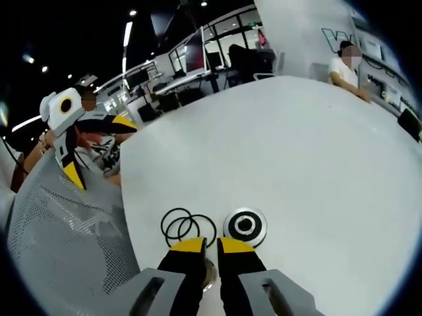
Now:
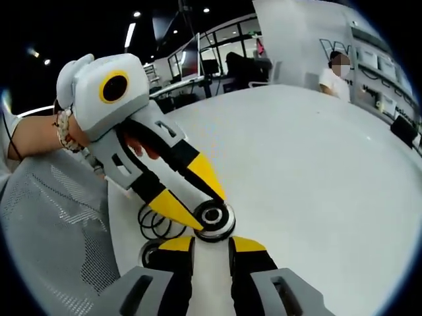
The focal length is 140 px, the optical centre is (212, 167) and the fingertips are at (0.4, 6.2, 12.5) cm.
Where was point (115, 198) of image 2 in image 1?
[133, 205]
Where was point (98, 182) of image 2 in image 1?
[108, 186]
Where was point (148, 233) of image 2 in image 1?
[173, 243]
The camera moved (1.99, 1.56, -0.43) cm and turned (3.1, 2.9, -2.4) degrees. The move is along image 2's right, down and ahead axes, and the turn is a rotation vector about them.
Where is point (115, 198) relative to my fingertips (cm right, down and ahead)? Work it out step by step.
Match in image 1: (133, 205)
Lens distortion: too large to triangulate
Depth ≈ 19.2 cm
Right of the camera ≈ -16.4 cm
Down from the camera ≈ 5.2 cm
From the fingertips = (right, down, depth) - fingertips = (-16.4, 5.2, 19.2) - (0.4, 6.2, 12.5) = (-16.8, -1.0, 6.7) cm
Between the fingers? no
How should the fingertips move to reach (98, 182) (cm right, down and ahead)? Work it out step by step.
Match in image 1: (108, 186)
Lens distortion: too large to triangulate
Depth ≈ 22.6 cm
Right of the camera ≈ -24.5 cm
Down from the camera ≈ 3.2 cm
From the fingertips = (right, down, depth) - fingertips = (-24.5, 3.2, 22.6) - (0.4, 6.2, 12.5) = (-24.9, -3.0, 10.1) cm
Between the fingers? no
